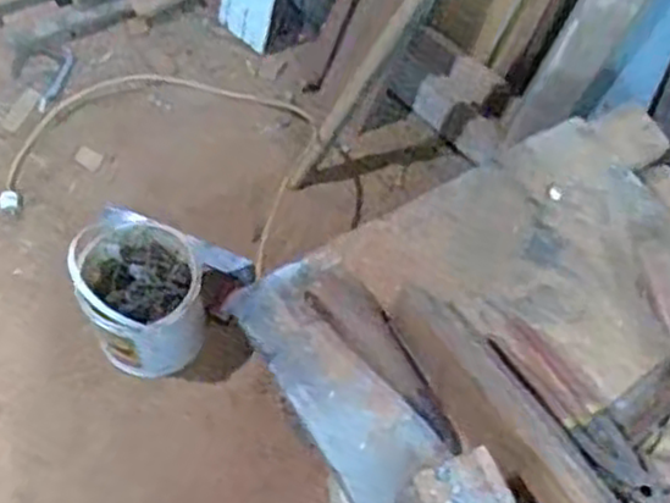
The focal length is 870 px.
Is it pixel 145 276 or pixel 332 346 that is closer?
pixel 332 346

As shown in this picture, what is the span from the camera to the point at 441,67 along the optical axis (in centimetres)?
165.4

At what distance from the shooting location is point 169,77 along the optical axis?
175.0 cm

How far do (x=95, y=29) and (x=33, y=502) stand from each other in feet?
3.12

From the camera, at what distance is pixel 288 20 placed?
5.638 feet

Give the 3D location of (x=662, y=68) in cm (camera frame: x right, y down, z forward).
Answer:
(50.1, -28.0, 135.3)

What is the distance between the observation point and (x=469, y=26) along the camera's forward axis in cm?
158.9

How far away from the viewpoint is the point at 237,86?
1727mm

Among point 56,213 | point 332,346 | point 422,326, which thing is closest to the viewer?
point 422,326

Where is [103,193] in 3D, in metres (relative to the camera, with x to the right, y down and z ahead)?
(-0.435, -0.109, 1.631)

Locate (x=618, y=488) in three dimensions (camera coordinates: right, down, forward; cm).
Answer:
(27.0, 22.7, 84.2)

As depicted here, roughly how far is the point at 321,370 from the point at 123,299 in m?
0.52

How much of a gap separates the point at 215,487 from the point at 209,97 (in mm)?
763

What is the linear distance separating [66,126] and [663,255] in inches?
44.71

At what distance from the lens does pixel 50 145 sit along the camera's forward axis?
5.423 feet

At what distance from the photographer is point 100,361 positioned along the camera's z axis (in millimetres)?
1443

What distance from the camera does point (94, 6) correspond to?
1.79 metres

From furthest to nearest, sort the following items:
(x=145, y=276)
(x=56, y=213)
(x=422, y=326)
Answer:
1. (x=56, y=213)
2. (x=145, y=276)
3. (x=422, y=326)

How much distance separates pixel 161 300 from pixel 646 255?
2.300 feet

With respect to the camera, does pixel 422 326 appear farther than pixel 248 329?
No

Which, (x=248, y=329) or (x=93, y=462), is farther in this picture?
(x=93, y=462)

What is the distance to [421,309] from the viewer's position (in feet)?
2.72

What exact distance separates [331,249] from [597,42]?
2.099 ft
